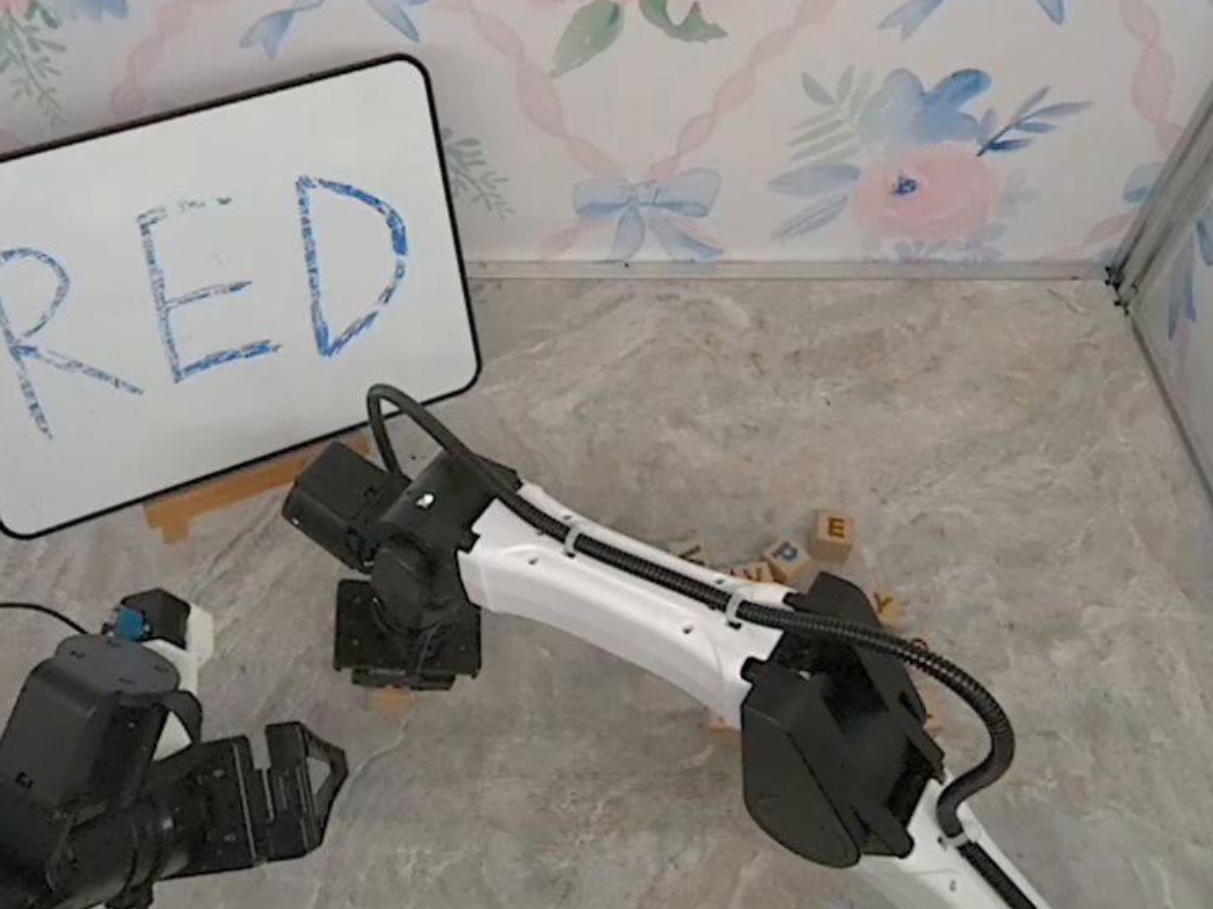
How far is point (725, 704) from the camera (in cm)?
60.3
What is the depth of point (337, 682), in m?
0.954
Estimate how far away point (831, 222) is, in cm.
123.1
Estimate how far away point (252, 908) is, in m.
0.851
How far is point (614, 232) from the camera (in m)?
1.249
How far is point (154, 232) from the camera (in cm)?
91.9
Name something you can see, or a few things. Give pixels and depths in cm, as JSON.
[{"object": "whiteboard with RED written", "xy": [159, 304], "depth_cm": 94.2}]
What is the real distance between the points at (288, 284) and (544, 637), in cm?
34.9
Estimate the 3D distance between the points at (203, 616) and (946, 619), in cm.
62.3
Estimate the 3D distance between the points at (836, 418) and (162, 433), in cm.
60.2
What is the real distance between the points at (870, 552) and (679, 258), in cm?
38.5
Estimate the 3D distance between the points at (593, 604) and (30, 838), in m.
0.288
